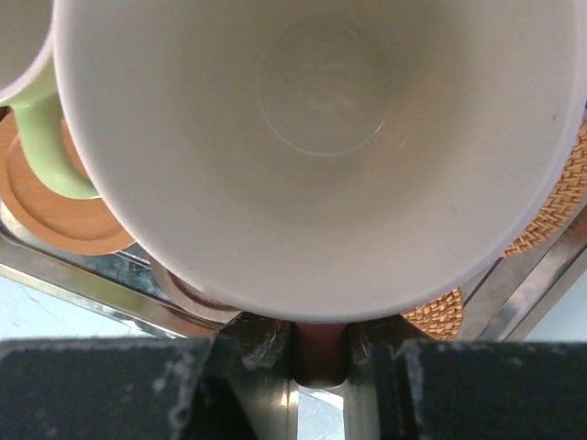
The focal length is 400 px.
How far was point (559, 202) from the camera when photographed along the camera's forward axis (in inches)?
8.16

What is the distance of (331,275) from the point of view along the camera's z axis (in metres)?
0.090

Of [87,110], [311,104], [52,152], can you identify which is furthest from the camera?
[311,104]

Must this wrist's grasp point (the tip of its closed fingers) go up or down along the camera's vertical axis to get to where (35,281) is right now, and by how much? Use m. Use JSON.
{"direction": "down", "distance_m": 0.021}

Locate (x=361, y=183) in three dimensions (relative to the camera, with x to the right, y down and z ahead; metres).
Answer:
(0.022, -0.012, 0.126)

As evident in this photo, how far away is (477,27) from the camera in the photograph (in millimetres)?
88

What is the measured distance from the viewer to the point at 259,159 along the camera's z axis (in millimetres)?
130

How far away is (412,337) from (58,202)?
223 mm

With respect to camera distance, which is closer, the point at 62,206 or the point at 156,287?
the point at 62,206

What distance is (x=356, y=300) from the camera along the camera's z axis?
83mm

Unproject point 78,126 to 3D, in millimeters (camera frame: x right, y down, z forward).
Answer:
(-36, -16, 69)

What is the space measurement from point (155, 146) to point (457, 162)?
0.071m

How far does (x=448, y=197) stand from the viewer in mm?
92

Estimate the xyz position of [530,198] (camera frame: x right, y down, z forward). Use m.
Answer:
(0.044, -0.004, 0.070)

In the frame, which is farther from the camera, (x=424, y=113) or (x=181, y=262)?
(x=424, y=113)

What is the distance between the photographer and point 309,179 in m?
0.135

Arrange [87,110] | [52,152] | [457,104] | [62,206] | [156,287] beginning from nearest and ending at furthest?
[87,110] → [457,104] → [52,152] → [62,206] → [156,287]

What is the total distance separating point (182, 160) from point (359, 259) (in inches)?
1.91

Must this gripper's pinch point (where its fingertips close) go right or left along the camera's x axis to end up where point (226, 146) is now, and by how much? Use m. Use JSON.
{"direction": "left", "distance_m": 0.030}

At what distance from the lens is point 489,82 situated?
8.7cm

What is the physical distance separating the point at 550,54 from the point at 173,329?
25.4 cm

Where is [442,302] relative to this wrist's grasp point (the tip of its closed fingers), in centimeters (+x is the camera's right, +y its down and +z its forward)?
(8.3, 3.4, 9.1)

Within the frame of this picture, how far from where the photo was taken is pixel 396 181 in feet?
0.376

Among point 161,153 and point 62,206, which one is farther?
point 62,206

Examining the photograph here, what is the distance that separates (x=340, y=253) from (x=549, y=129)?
5.2cm

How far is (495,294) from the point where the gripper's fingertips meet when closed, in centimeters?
15.5

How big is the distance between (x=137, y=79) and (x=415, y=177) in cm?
7.3
